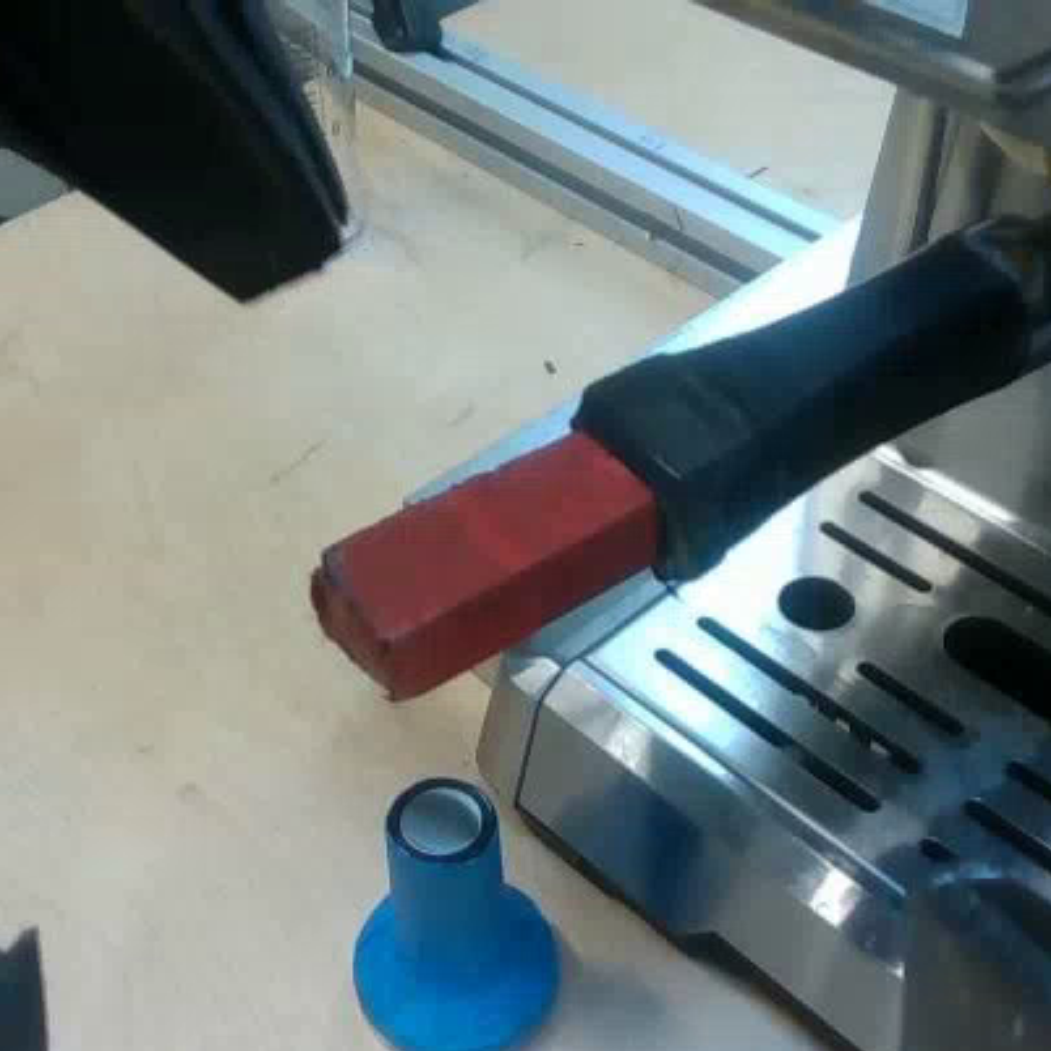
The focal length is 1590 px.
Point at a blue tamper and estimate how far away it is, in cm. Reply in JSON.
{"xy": [453, 960], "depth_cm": 36.8}
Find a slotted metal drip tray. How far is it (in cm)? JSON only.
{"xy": [890, 694], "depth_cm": 38.2}
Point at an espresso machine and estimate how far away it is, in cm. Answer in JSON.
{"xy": [971, 660], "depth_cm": 38.8}
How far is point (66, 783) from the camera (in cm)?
44.8
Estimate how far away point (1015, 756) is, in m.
0.367
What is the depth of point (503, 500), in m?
0.226
